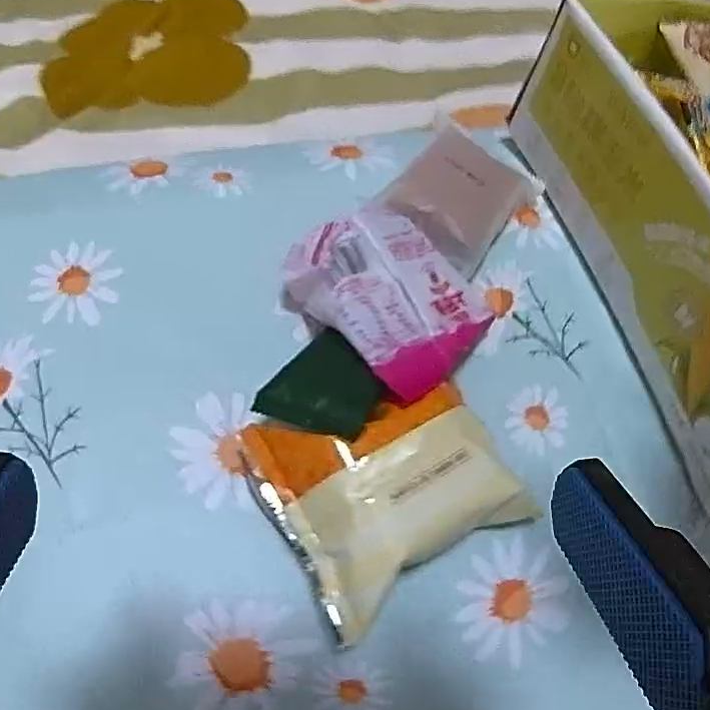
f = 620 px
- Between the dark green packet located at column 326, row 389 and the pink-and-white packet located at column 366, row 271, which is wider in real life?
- the pink-and-white packet
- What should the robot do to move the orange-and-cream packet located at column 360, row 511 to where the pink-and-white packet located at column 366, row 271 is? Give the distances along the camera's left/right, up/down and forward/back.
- right: 0.7 centimeters, up: 9.6 centimeters and forward: 5.7 centimeters
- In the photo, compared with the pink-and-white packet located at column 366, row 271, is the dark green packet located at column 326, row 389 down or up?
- down
